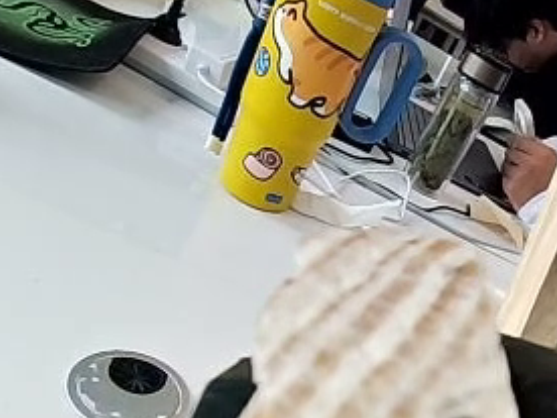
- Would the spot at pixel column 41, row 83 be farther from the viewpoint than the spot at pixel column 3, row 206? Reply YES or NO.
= YES
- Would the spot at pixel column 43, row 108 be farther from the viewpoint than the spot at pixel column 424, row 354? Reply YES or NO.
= YES
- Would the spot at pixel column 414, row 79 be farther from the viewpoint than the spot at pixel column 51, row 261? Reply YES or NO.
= YES
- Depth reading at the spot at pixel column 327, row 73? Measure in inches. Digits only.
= 19.9
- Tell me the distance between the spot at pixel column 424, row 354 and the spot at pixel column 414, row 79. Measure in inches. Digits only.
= 20.0
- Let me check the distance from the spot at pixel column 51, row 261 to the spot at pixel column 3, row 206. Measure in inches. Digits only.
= 2.2
